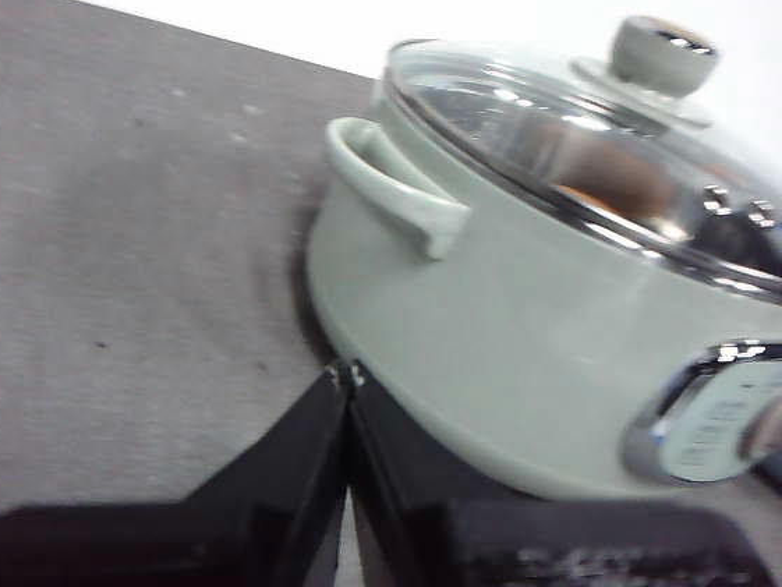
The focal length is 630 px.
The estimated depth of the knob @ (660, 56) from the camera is 27.3 centimetres.
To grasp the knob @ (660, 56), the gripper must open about 3.0 centimetres.
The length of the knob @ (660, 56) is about 4.3 centimetres.
